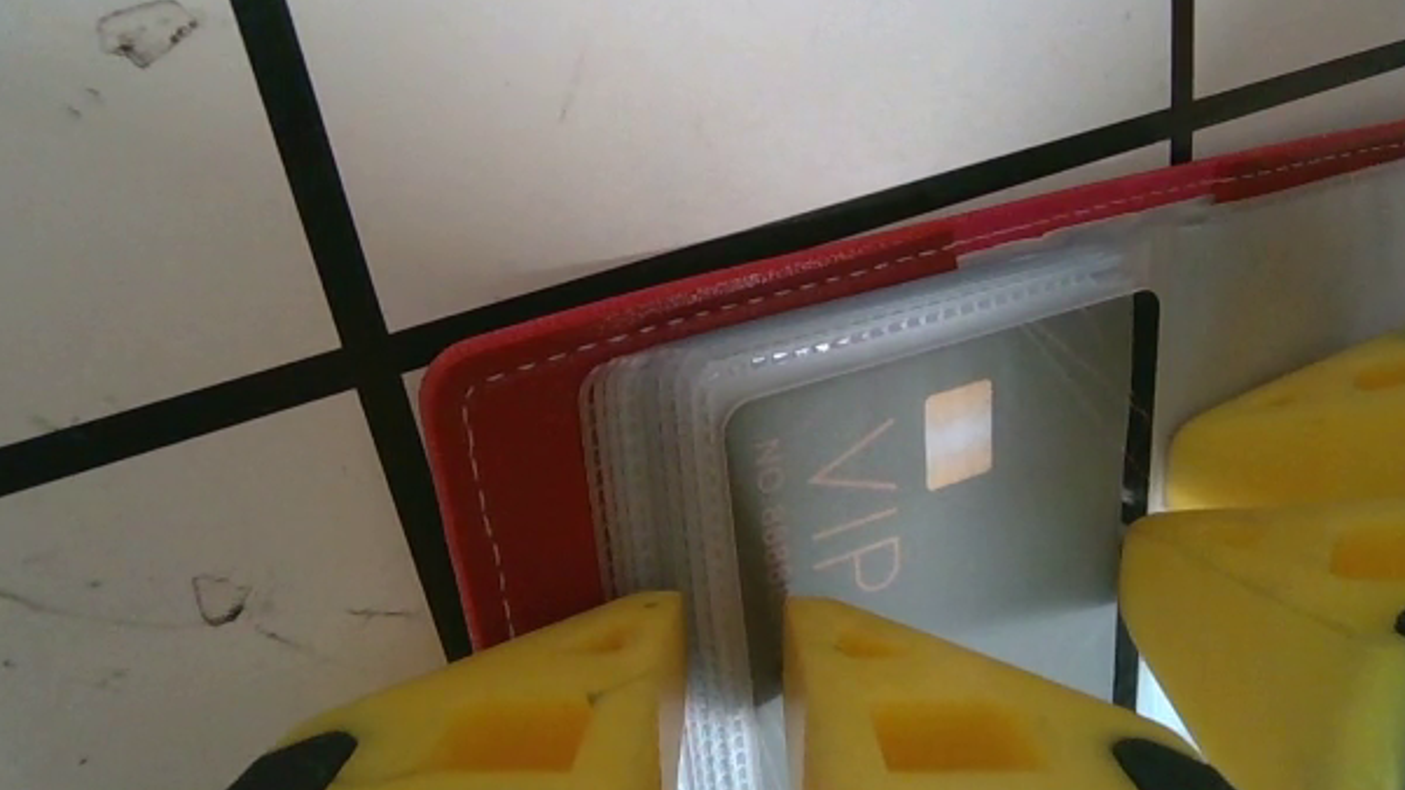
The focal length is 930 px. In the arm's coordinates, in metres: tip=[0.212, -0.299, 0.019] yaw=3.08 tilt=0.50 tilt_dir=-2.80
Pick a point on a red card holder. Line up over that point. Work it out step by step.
Red card holder: pixel (517, 487)
Where the gripper would land: (734, 639)
Error right in the picture: about -0.020 m
Error up in the picture: about 0.020 m
Picture right, in the arm's axes = (cos(yaw), sin(yaw)) = (cos(3.08), sin(3.08)) = (-0.998, 0.062)
Picture up, in the arm's axes = (-sin(yaw), cos(yaw)) = (-0.062, -0.998)
Move = error right * picture right + error up * picture up = -0.020 * (-0.998, 0.062) + 0.020 * (-0.062, -0.998) = (0.019, -0.021) m
New position = tip + move = (0.212, -0.299) + (0.019, -0.021) = (0.231, -0.320) m
Length of the move = sqrt(0.019^2 + (-0.021)^2) = 0.028 m
Lined up before moving (within 0.02 m)? 0.028 >= 0.02, so no
